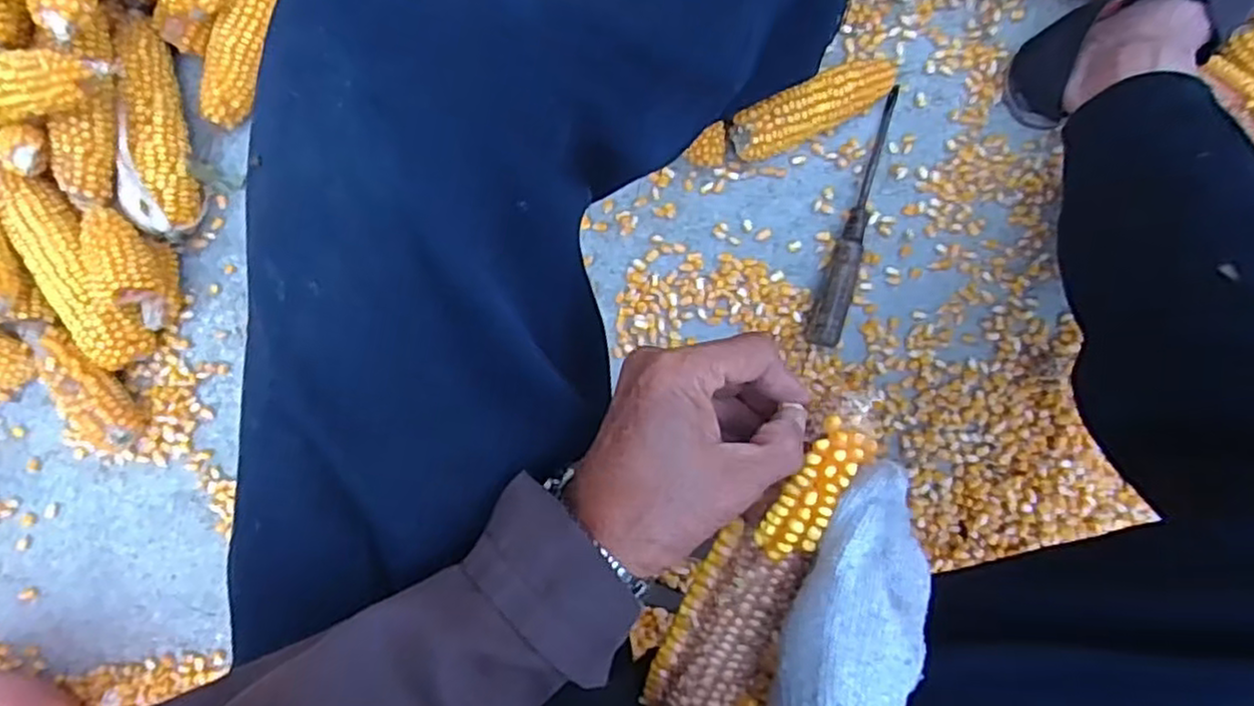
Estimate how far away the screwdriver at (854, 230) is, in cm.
60.5
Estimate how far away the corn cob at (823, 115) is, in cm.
60.6
